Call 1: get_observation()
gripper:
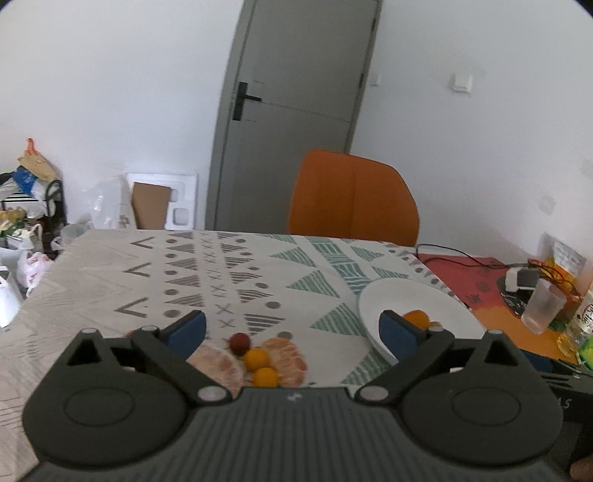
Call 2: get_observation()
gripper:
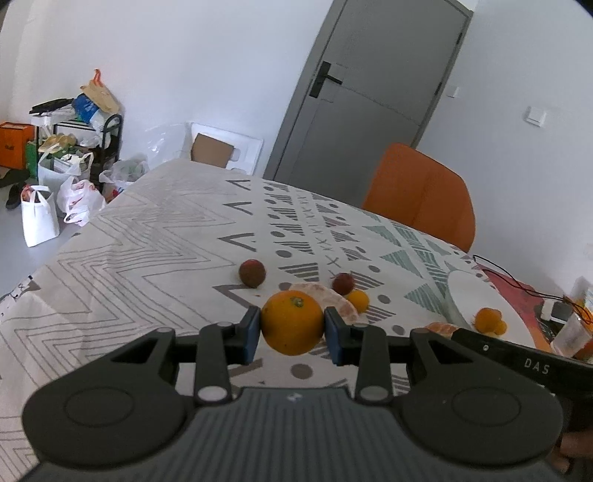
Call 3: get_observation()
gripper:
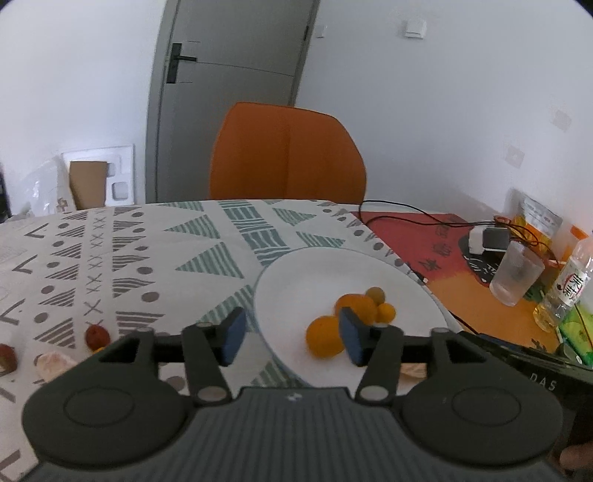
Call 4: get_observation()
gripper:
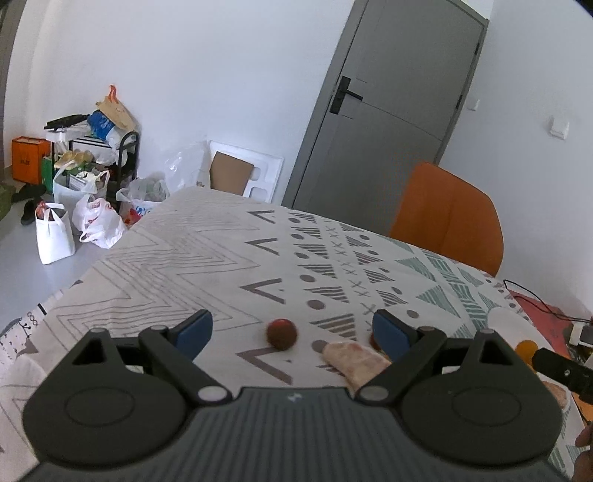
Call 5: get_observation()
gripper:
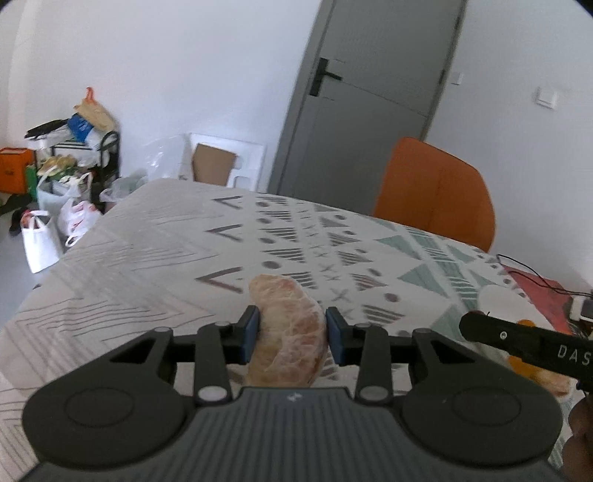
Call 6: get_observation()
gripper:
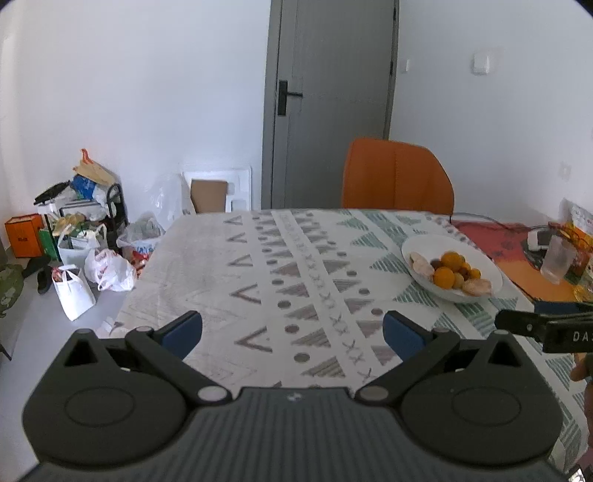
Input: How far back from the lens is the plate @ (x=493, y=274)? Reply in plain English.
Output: I'd estimate 41.3cm.
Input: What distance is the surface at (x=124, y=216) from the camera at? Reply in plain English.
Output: Roughly 170.1cm from the viewpoint.
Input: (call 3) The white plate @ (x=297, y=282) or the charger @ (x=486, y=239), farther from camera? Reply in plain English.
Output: The charger is deeper.
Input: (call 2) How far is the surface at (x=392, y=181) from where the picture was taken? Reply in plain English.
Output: That's 74.8cm.
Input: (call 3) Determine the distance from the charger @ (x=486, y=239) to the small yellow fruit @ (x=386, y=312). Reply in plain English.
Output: It comes to 41.6cm.
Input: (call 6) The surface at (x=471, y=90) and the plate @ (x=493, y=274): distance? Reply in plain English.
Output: The distance is about 107.9cm.
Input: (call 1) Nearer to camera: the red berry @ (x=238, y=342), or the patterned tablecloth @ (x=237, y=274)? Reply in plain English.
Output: The red berry, by the look of it.
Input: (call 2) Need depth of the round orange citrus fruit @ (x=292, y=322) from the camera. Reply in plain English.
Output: About 12.9cm from the camera.
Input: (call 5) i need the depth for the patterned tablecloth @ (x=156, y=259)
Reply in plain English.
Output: It's about 24.5cm away.
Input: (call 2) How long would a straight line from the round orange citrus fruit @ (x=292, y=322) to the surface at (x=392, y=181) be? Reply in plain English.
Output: I'd say 71.8cm.
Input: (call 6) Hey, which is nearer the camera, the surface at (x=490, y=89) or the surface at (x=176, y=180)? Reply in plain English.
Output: The surface at (x=490, y=89) is closer.
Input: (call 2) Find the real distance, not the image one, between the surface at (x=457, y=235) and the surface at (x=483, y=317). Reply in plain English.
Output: Approximately 60.8cm.
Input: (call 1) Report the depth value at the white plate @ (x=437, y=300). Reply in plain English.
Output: The white plate @ (x=437, y=300) sits about 39.1cm away.
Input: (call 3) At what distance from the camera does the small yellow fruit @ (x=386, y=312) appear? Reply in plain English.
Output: It's 28.0cm away.
